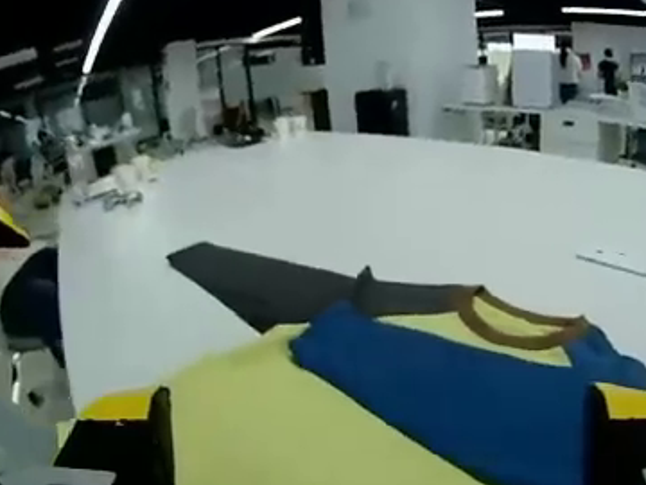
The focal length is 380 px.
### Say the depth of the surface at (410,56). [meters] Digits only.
2.573

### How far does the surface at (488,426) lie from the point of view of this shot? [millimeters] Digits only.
230

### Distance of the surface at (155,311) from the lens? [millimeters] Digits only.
449

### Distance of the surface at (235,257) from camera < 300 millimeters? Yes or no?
no

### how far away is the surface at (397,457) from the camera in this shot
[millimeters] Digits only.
228

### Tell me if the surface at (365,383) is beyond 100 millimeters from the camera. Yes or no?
yes

